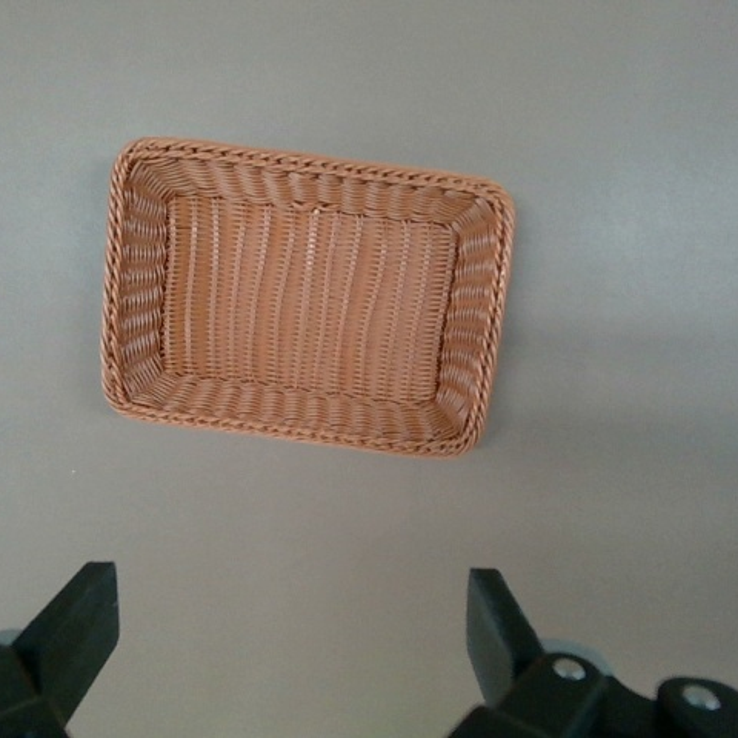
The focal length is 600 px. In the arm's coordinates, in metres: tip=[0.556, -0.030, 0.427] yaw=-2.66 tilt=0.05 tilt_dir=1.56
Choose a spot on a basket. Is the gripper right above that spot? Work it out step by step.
Basket: pixel (297, 295)
Where the gripper would land: (330, 381)
Error right in the picture ≈ -0.031 m
Error up in the picture ≈ 0.084 m
Picture right, in the arm's axes = (cos(yaw), sin(yaw)) = (cos(-2.66), sin(-2.66)) = (-0.886, -0.463)
Picture up, in the arm's axes = (-sin(yaw), cos(yaw)) = (0.463, -0.886)
Move = error right × picture right + error up × picture up = -0.031 × (-0.886, -0.463) + 0.084 × (0.463, -0.886) = (0.066, -0.060) m
New position = tip + move = (0.556, -0.030) + (0.066, -0.060) = (0.622, -0.090) m
Length of the move = √(0.066² + (-0.060)²) = 0.089 m
Lined up (within 0.02 m)? 0.089 ≥ 0.02, so no
